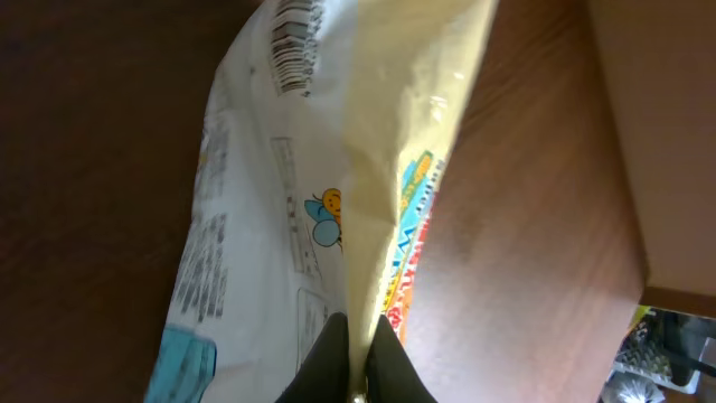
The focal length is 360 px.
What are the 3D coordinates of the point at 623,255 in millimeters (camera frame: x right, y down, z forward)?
(336, 69, 449)

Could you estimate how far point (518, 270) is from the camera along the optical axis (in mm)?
312

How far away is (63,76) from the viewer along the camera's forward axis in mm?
136

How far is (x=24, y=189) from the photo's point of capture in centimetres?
12.9

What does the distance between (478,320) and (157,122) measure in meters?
0.253

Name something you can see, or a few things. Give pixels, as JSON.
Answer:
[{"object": "barcode", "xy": [293, 41]}]

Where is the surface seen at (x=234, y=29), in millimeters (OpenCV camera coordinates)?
(-58, -82, 173)

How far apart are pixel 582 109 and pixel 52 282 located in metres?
0.450

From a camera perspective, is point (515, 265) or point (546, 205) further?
point (546, 205)

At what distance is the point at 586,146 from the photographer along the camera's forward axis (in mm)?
389

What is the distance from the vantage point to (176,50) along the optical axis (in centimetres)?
15.9

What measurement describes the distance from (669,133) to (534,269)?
234 mm

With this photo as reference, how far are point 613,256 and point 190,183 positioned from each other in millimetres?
474

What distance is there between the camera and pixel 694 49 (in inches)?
13.22

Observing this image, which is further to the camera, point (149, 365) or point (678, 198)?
point (678, 198)

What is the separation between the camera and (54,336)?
134mm

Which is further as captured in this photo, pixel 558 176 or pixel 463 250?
pixel 558 176

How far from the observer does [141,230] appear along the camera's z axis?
15.0cm
